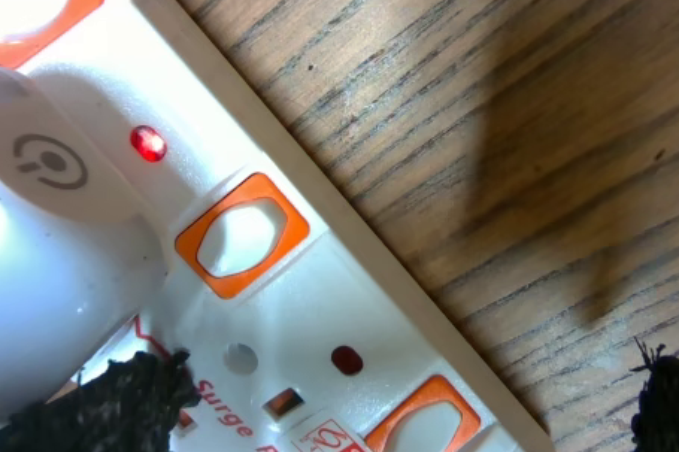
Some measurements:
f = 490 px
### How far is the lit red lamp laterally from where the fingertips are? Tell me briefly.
For the lit red lamp: 0.048 m to the left.

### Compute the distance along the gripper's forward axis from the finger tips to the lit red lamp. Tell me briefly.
Estimated 0.012 m.

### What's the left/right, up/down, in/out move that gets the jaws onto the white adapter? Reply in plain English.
To get to the white adapter: 0.049 m to the left, 0.043 m up and 0.020 m back.

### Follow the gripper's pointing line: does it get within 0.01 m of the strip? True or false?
false

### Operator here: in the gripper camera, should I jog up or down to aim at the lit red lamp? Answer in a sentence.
Nudge it up.

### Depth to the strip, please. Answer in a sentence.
It's 0.095 m away.

